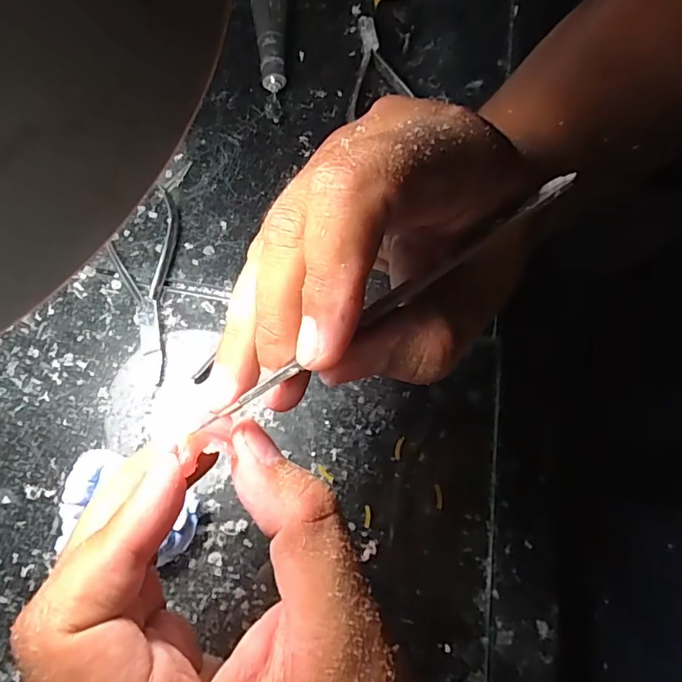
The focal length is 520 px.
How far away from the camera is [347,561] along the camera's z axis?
0.151 meters

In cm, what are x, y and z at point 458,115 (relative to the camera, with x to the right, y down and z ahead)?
(3.4, -6.8, 15.6)

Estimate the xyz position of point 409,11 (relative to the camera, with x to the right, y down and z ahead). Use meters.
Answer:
(0.049, -0.241, 0.372)

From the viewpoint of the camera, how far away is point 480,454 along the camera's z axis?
0.960ft

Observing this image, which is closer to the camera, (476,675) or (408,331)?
(408,331)

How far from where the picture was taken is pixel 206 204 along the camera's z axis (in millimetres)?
322

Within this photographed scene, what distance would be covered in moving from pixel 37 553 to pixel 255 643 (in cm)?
16.9

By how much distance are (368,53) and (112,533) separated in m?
0.348

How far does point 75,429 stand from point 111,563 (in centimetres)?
16.9

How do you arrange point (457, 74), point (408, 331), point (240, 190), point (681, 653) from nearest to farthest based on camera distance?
point (408, 331) < point (681, 653) < point (240, 190) < point (457, 74)

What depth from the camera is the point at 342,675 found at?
142mm

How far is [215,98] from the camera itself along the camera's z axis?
0.348 metres

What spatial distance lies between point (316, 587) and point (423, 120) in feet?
0.443

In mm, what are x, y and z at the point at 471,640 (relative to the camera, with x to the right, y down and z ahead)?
(59, 141, 266)

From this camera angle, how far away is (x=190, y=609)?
0.254 metres

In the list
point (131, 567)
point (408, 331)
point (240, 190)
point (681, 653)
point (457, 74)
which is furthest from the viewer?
point (457, 74)

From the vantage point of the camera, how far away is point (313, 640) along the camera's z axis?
14.3 centimetres

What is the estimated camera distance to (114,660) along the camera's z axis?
0.389 ft

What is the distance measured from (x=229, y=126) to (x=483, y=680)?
1.132ft

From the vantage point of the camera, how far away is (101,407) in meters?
0.277

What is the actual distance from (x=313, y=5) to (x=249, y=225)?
0.646ft

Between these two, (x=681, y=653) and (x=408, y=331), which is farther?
(x=681, y=653)

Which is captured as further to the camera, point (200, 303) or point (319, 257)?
point (200, 303)
